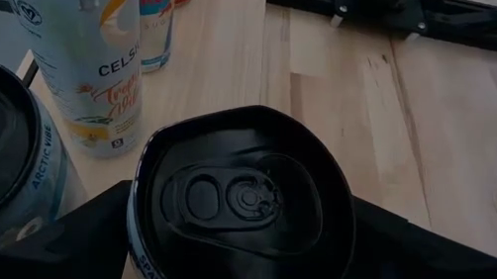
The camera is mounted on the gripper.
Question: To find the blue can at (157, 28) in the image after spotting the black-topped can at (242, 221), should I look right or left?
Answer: left

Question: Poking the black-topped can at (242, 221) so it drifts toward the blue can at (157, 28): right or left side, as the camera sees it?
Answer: right

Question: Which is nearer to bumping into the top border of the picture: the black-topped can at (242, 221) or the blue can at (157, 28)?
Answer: the blue can

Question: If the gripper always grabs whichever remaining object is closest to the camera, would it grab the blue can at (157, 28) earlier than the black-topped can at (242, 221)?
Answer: no

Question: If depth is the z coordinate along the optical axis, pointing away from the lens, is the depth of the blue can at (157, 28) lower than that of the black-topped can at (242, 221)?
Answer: no

